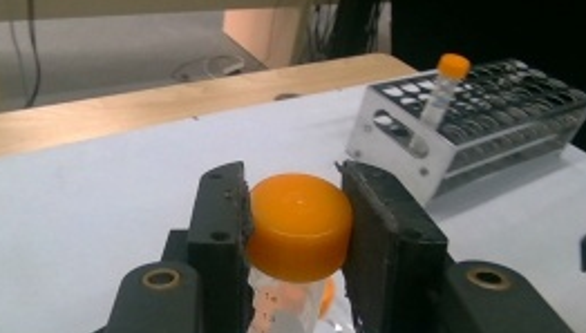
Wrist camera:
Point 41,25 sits 212.8 cm from the camera.
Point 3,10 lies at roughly 134.3 cm from the camera.
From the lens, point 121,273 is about 31.5 cm away.
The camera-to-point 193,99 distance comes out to 56.0 cm.
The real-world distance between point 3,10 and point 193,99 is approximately 112.6 cm.
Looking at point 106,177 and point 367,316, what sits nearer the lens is point 367,316.
